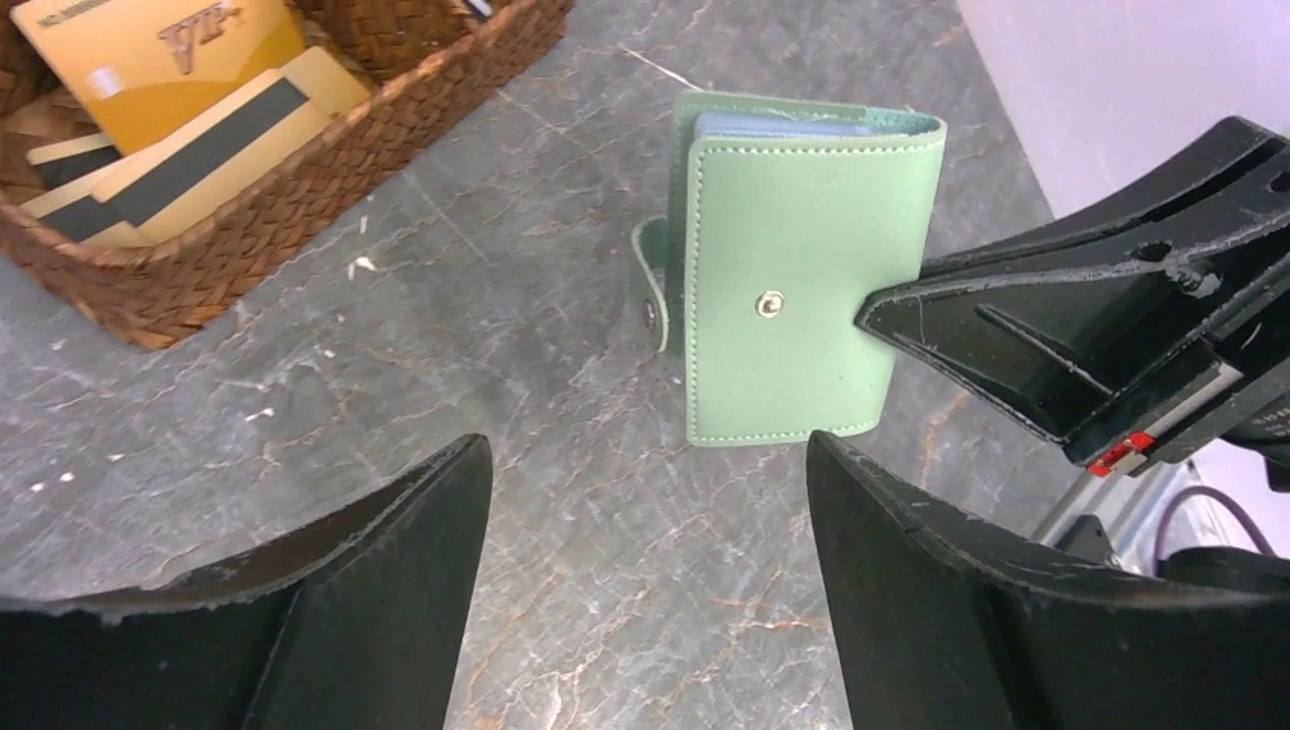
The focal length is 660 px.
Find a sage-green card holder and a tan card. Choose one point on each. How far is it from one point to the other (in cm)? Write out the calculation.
Sage-green card holder: at (790, 234), depth ~ 18.7 cm
Tan card: at (149, 57), depth ~ 23.1 cm
Difference in the image plane ~ 22.9 cm
Depth difference = 23.1 - 18.7 = 4.4 cm
Straight-line distance = sqrt(difference in the image plane**2 + depth difference**2) = sqrt(22.9**2 + 4.4**2) = 23.3 cm
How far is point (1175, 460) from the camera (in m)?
0.200
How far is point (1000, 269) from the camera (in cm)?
19.8
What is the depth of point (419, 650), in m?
0.105
